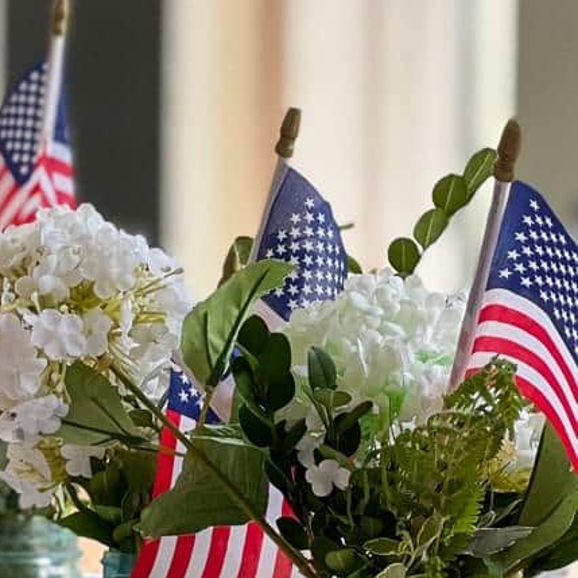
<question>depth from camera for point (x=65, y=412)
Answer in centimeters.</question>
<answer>The camera sees point (x=65, y=412) at a depth of 132.3 cm.</answer>
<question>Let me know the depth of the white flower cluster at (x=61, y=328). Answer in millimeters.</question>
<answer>From the lens, the white flower cluster at (x=61, y=328) is about 1301 mm away.</answer>
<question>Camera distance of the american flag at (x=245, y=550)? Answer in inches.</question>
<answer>In this image, the depth of the american flag at (x=245, y=550) is roughly 54.0 in.</answer>
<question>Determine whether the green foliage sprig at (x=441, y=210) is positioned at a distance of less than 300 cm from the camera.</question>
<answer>Yes.</answer>
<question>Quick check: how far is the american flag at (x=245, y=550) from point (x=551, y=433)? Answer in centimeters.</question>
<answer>Measured point to point, the american flag at (x=245, y=550) and point (x=551, y=433) are 16.4 cm apart.</answer>
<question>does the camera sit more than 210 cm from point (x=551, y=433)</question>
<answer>No.</answer>
